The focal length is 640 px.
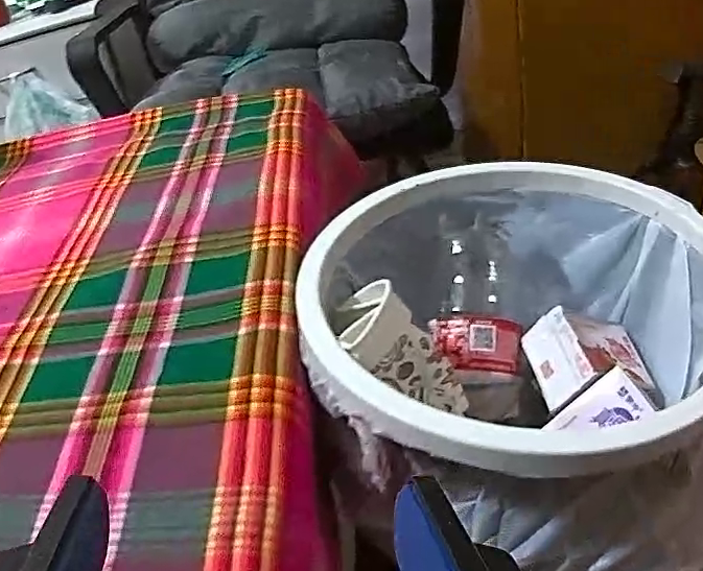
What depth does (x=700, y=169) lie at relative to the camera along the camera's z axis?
66.2cm

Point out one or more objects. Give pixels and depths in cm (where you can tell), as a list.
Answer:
- paper cup (371, 309)
- lined white bin (522, 445): 22.5 cm

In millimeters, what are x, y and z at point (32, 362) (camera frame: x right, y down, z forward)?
(-167, 40, 308)

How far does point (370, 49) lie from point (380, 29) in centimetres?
9.9

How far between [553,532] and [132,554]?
174 millimetres

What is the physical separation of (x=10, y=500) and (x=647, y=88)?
0.703 m

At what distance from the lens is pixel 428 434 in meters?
0.237

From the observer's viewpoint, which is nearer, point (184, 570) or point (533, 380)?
point (184, 570)

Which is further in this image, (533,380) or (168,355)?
(533,380)

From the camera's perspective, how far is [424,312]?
390 millimetres

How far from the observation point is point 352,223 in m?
0.370

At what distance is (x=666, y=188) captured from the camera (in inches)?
27.45

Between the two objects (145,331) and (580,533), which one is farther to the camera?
(145,331)

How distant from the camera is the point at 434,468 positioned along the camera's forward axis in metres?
0.264

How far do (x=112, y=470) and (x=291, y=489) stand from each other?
0.076 meters

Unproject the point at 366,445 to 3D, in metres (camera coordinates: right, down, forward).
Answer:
(0.007, 0.067, 0.267)

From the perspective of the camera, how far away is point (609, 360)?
342 millimetres

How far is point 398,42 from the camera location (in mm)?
947
